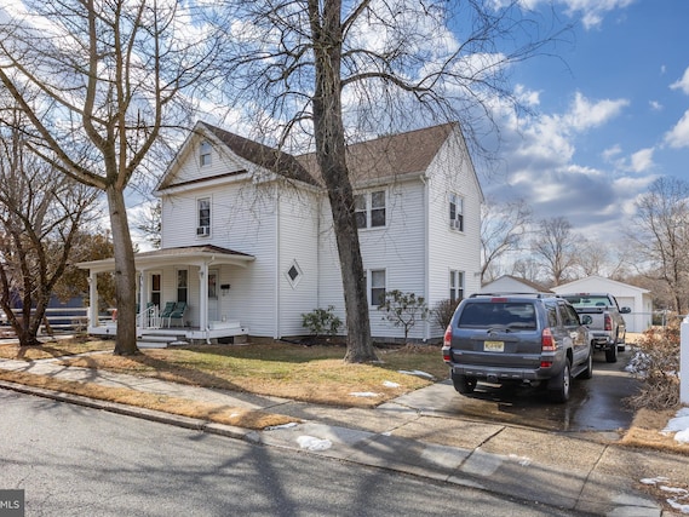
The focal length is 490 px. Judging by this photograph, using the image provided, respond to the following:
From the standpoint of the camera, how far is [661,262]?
2026 inches

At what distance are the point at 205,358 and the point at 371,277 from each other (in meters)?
7.79

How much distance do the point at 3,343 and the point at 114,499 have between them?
17.2m

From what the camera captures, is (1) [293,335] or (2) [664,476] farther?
(1) [293,335]

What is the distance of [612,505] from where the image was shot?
429cm

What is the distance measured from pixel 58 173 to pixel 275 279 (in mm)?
9453

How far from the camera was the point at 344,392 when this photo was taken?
869cm

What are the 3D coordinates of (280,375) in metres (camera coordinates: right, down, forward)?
(-1.37, 2.51, 10.35)

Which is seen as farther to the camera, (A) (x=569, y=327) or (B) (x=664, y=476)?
(A) (x=569, y=327)

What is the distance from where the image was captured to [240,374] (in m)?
10.4

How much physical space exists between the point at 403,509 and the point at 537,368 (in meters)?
4.27

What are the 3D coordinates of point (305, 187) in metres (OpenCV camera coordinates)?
(-1.51, -2.77, 18.82)

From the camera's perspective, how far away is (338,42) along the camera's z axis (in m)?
9.87

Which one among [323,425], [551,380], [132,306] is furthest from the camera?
[132,306]

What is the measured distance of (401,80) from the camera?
10257 mm

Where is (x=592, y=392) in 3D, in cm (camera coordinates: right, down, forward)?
(469, 254, 938)

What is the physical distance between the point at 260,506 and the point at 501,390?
6564mm

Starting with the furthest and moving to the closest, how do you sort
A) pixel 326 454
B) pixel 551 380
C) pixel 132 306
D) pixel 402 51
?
pixel 132 306 → pixel 402 51 → pixel 551 380 → pixel 326 454

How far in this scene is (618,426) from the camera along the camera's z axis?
22.6 feet

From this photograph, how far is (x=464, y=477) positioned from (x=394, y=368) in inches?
253

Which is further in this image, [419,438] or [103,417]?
[103,417]

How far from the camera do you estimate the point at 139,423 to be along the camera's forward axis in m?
7.00

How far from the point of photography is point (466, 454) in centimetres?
553
